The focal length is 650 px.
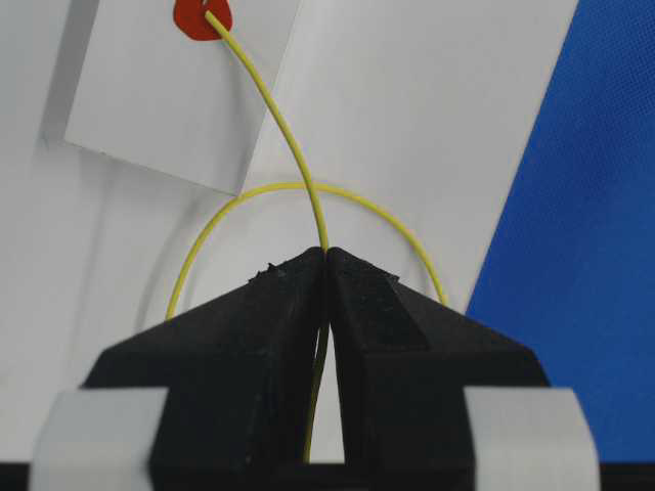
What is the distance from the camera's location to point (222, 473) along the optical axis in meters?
0.061

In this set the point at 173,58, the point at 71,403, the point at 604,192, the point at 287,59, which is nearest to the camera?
the point at 71,403

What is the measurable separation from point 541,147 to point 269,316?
16.2 centimetres

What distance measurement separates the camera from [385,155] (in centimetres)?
21.7

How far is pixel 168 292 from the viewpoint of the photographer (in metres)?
0.218

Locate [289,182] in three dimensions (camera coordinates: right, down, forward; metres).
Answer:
(-0.009, -0.019, 0.213)

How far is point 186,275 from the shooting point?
0.218 metres

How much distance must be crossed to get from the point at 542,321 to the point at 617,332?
1.17 inches

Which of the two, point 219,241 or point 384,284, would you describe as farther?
point 219,241

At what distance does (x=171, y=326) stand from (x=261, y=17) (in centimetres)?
12.4

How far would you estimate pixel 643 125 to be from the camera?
9.00 inches

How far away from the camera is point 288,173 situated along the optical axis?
21.5cm

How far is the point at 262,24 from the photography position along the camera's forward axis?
0.189 meters

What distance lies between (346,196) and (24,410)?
132mm

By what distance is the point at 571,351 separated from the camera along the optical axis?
24.1 centimetres

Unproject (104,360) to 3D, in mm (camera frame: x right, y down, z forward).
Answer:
(-24, 14, 75)

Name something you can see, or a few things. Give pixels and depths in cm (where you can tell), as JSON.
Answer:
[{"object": "solder", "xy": [275, 112]}, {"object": "small white card", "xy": [133, 112], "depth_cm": 19.1}]
